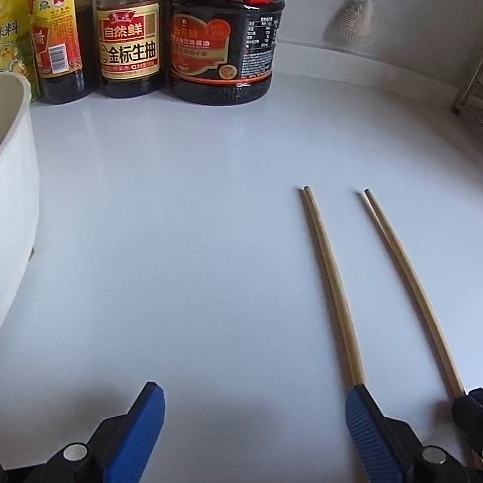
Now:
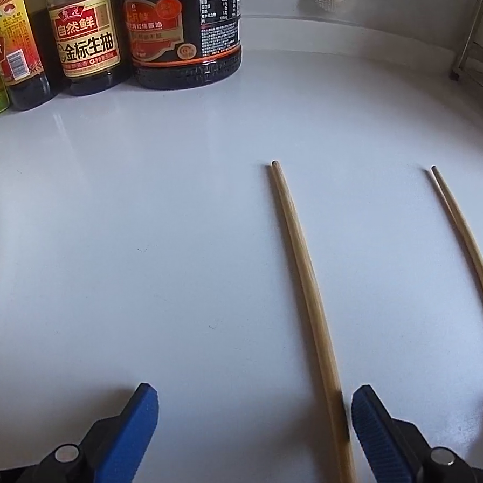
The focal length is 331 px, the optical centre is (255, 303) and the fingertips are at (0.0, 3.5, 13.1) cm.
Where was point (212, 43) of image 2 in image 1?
[251, 67]
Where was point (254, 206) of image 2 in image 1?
[288, 225]
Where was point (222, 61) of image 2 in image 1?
[256, 84]
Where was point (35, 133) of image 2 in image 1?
[68, 128]
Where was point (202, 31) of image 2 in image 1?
[244, 55]
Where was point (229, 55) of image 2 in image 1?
[263, 79]
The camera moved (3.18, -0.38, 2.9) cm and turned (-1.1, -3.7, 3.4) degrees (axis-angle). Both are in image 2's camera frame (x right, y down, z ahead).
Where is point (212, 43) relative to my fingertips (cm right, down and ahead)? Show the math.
In image 1: (251, 67)
Lens distortion: too large to triangulate
Depth by eye ≈ 19.8 cm
Right of the camera ≈ -3.4 cm
Down from the camera ≈ -20.3 cm
Offset = (right, down, depth) − fingertips = (-3.4, -20.3, 19.8) − (0.0, 3.5, 13.1) = (-3.4, -23.8, 6.7) cm
Between the fingers? no
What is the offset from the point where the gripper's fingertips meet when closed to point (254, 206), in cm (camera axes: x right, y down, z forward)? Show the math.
In image 1: (288, 225)
Lens distortion: small
With the camera's turn undone = (288, 225) rotated by (1.1, 3.7, -3.4) degrees = (305, 215)
Disparity in x = 305 − 254 = 51 px
Pixels from centre = 305 − 255 = 50 px
Depth = (focal length × move right − pixels from centre × move ahead) / disparity = (331 × 3.18 − 50 × 2.9) / 51 = (1052.58 − 145) / 51 = 907.58 / 51 = 17.8 cm
Right of the camera ≈ 0.0 cm
Down from the camera ≈ -5.4 cm
Offset = (right, down, depth) − fingertips = (0.0, -5.4, 17.8) − (0.0, 3.5, 13.1) = (0.0, -8.9, 4.7) cm
Between the fingers? no
